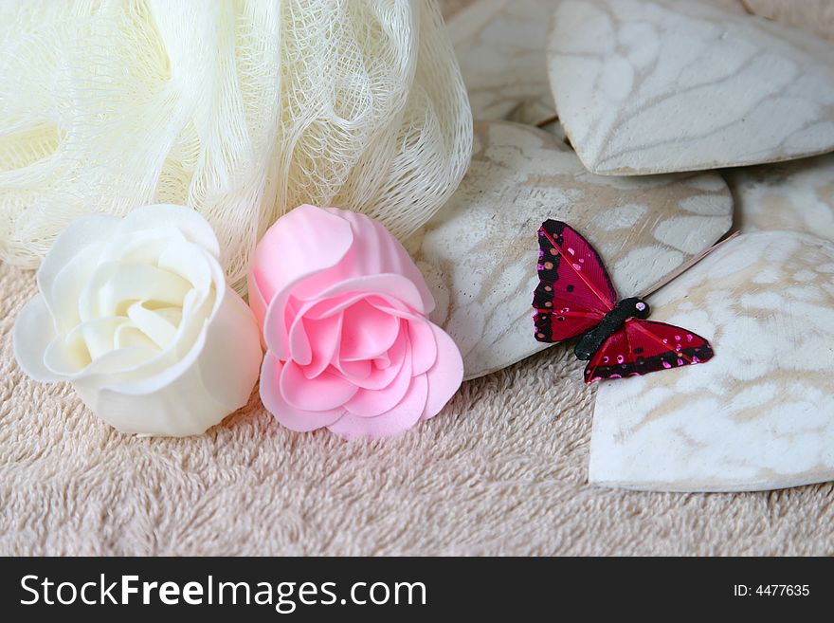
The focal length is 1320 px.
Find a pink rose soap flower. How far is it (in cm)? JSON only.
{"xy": [347, 328], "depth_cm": 26.2}
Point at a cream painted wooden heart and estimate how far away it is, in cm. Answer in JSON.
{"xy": [511, 221], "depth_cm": 28.7}
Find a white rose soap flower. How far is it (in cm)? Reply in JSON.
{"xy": [141, 322], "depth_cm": 24.8}
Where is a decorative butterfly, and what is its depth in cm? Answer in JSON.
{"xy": [601, 313], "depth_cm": 27.5}
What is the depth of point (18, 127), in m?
0.266
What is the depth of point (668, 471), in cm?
25.4
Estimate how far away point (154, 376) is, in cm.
24.5
